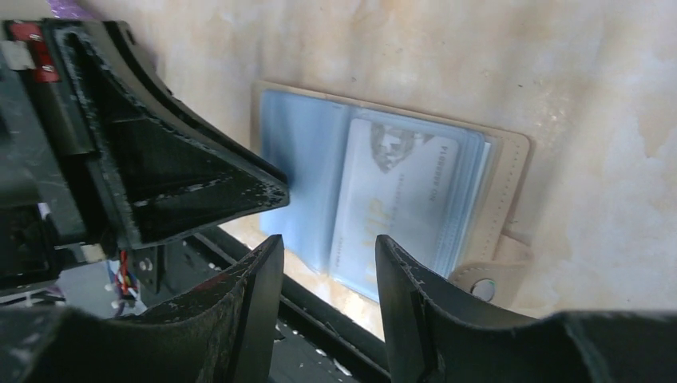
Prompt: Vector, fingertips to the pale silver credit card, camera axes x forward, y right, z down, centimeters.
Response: (1.4, 3.3, -3.6)

